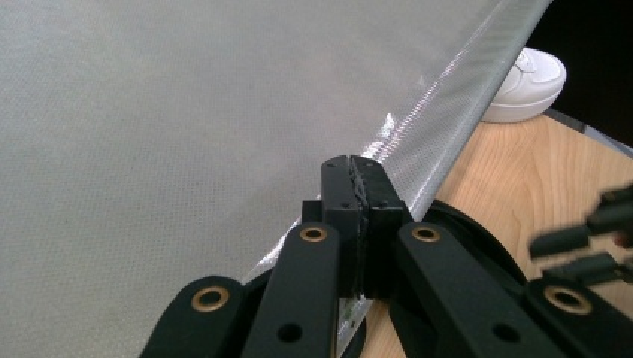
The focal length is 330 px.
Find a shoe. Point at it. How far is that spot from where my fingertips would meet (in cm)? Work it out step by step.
Where the fingertips would meet: at (345, 184), depth ~ 11.2 cm
Shoe: at (530, 88), depth ~ 40.7 cm
Forward = object depth - fingertip depth = 40.7 - 11.2 = 29.5 cm
Right of the fingertips ~ 26.1 cm
Down from the fingertips ~ -11.6 cm
Distance = sqrt(forward**2 + right**2 + down**2) = sqrt(29.5**2 + 26.1**2 + (-11.6)**2) = 41.1 cm
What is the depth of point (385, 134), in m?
0.135
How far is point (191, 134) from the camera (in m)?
0.125
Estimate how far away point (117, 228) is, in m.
0.102
